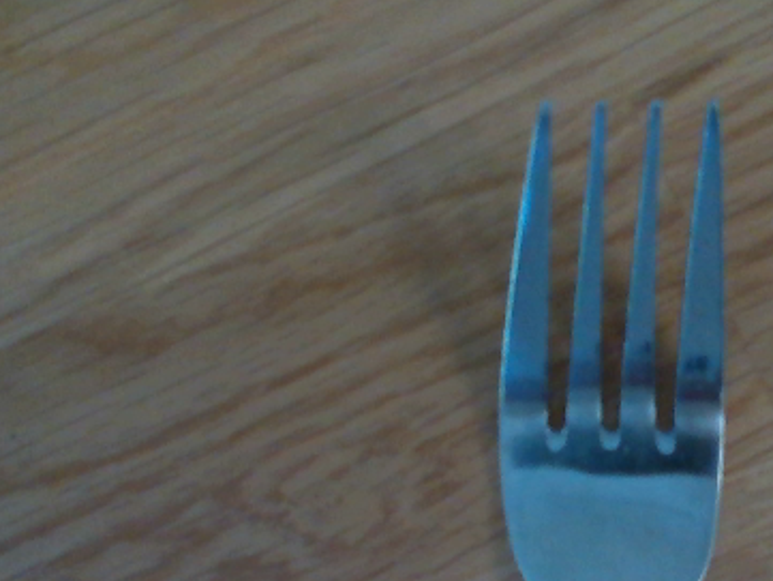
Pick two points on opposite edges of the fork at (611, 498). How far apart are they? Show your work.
Physical size ≈ 2.6 cm
Edges: (504, 498), (716, 498)
Size in the image = 716 − 504 = 212 px
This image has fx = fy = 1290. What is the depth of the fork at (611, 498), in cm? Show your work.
Depth = focal length × physical size ÷ size in the image = 1290 × 2.6 ÷ 212 = 15.8 cm
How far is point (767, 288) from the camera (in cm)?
16.5
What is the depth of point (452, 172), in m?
0.170
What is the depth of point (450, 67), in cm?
17.3
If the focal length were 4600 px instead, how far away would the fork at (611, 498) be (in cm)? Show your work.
Depth = focal length × physical size ÷ size in the image = 4600 × 2.6 ÷ 212 = 56.4 cm
